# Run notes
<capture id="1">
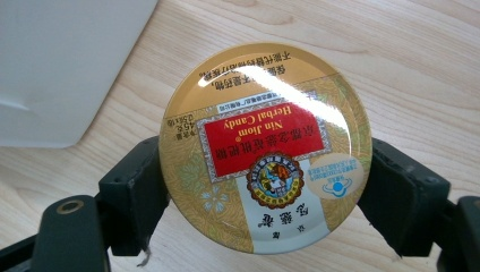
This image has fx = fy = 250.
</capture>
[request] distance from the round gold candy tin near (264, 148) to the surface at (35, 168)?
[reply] 8.3 inches
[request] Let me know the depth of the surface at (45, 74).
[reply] 5.3 inches
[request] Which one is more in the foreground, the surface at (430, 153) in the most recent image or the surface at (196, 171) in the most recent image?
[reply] the surface at (196, 171) in the most recent image
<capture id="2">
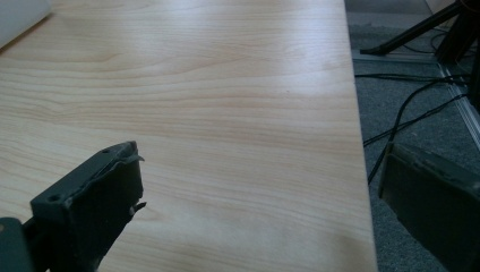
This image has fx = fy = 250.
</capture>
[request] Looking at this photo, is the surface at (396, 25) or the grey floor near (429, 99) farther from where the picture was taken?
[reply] the surface at (396, 25)
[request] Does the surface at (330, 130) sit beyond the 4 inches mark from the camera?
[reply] yes
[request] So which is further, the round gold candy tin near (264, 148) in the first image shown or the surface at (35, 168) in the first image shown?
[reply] the surface at (35, 168) in the first image shown
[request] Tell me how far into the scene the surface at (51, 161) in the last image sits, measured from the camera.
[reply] 5.8 inches
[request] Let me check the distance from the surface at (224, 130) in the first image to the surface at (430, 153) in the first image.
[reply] 7.4 inches
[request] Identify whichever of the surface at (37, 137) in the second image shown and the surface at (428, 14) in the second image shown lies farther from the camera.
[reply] the surface at (428, 14) in the second image shown
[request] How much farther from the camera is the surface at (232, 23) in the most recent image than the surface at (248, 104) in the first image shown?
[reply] 6.5 inches
